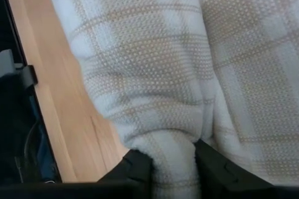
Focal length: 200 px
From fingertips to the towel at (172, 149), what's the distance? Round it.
around 3cm
